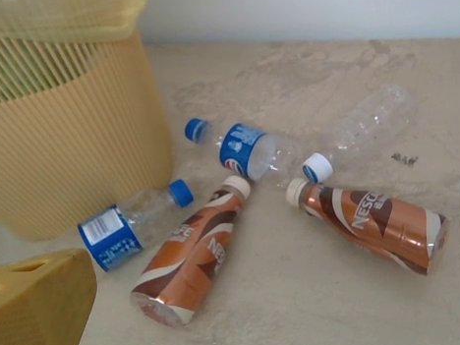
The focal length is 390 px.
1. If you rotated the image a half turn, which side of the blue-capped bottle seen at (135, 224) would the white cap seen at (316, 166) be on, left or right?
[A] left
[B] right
[A] left
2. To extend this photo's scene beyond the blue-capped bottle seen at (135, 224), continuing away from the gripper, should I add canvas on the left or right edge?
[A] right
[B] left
[B] left
